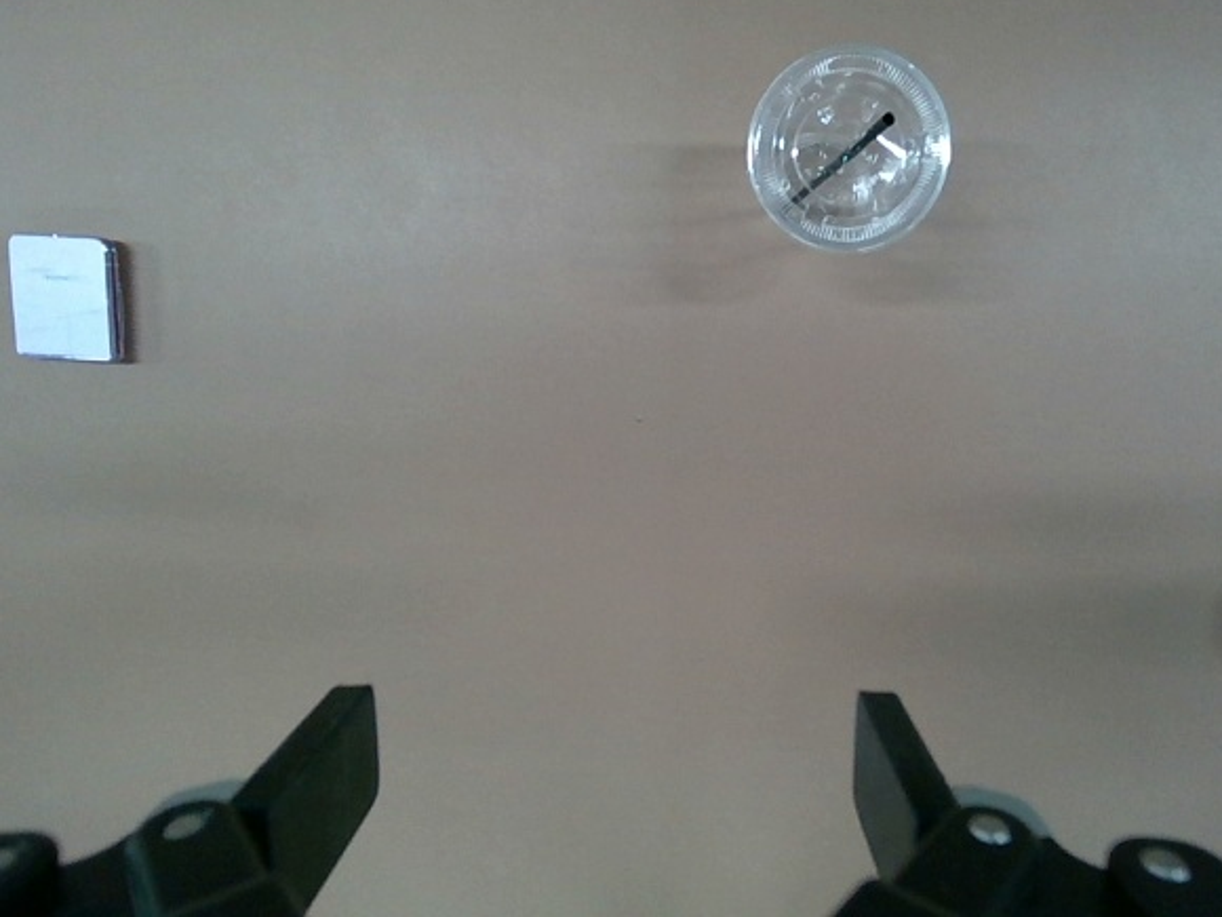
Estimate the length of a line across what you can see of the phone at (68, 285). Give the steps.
Physical size: about 8.6 cm
Opposite edges: (68, 237), (68, 359)
Size in the image = 359 - 237 = 122 px
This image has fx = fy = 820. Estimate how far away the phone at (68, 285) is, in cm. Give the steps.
Distance from the camera = focal length * physical size / size in the image = 820 * 8.6 / 122 = 57.8 cm
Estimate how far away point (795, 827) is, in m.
0.608
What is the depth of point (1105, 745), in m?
0.581
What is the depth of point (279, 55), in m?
0.552
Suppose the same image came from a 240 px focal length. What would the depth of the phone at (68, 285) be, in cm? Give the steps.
Distance from the camera = focal length * physical size / size in the image = 240 * 8.6 / 122 = 16.9 cm
